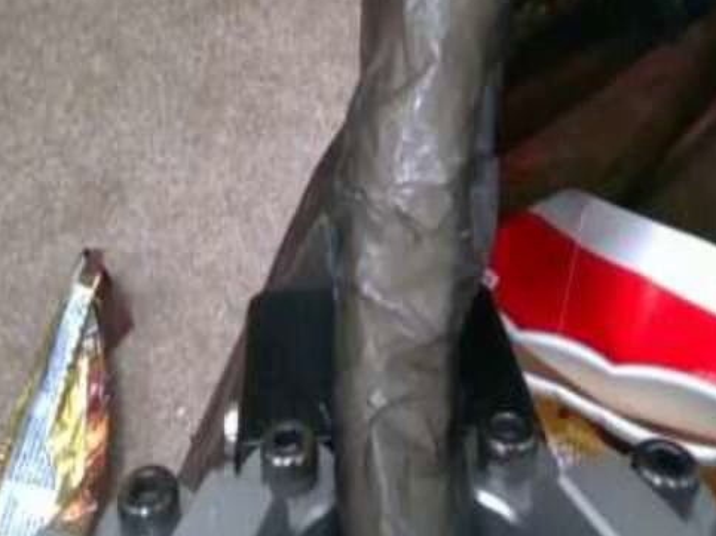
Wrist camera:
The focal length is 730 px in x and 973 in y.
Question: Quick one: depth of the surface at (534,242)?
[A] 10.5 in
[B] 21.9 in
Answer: [A] 10.5 in

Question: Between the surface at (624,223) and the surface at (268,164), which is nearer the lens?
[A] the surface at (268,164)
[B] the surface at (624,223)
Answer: [B] the surface at (624,223)

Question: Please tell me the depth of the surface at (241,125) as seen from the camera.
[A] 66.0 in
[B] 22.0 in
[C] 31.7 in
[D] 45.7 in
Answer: [B] 22.0 in

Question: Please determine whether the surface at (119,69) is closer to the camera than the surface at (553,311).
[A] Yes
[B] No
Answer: [B] No

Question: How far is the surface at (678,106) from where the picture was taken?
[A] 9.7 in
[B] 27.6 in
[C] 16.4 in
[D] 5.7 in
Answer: [A] 9.7 in

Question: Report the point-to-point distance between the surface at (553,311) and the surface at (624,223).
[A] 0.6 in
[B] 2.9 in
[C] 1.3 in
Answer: [C] 1.3 in

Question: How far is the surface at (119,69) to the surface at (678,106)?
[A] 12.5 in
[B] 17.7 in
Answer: [B] 17.7 in

